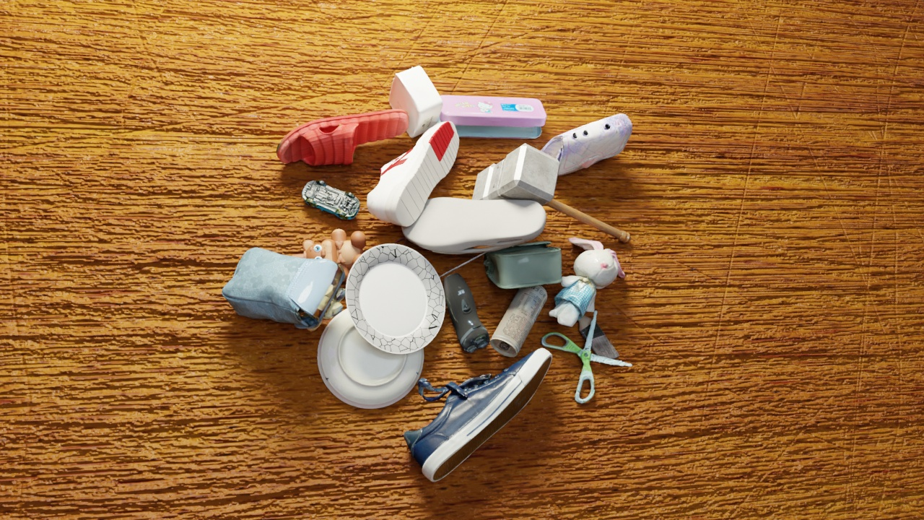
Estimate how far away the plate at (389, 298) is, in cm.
112.5
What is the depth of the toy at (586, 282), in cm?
120.0
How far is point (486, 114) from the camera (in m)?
1.270
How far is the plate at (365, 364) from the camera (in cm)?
112.4
